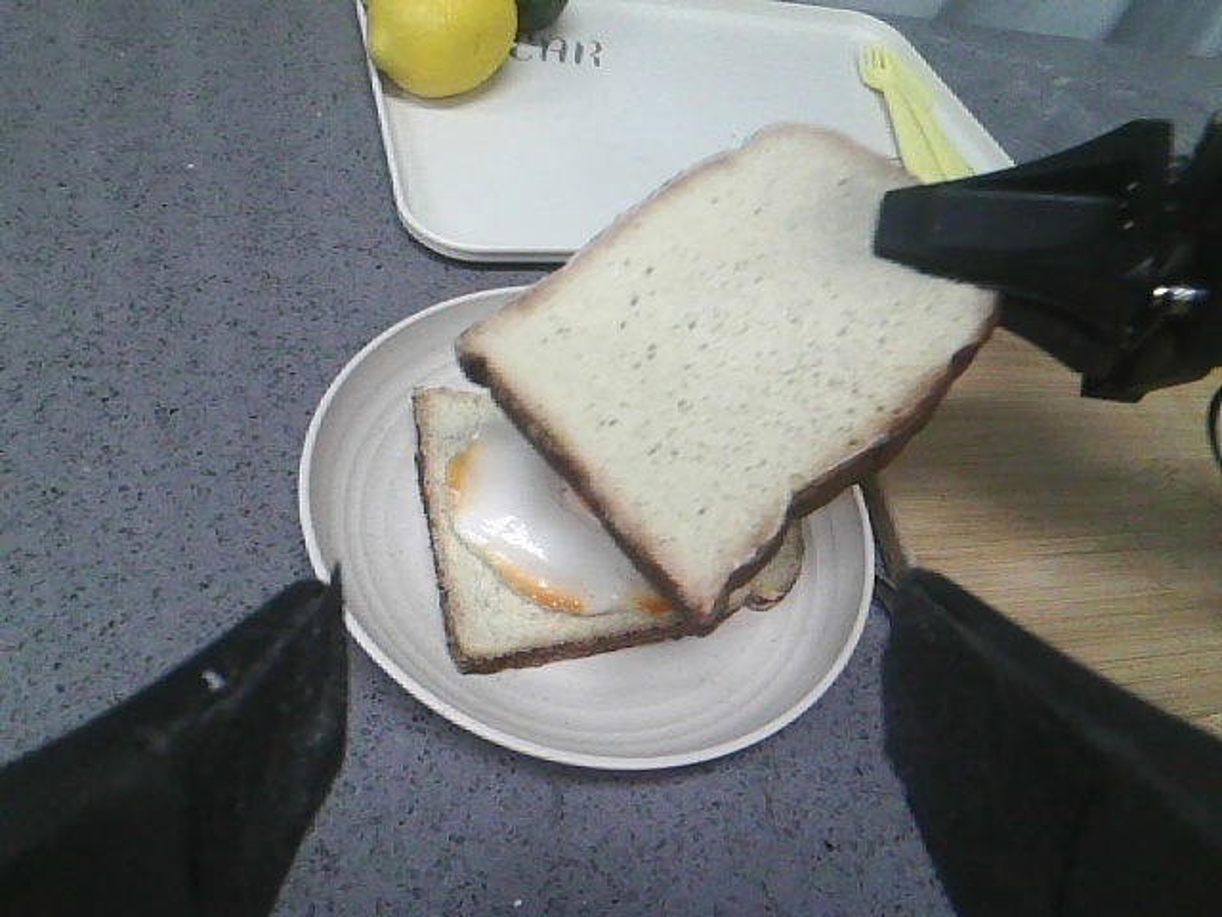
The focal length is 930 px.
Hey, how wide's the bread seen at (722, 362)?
12.4 cm
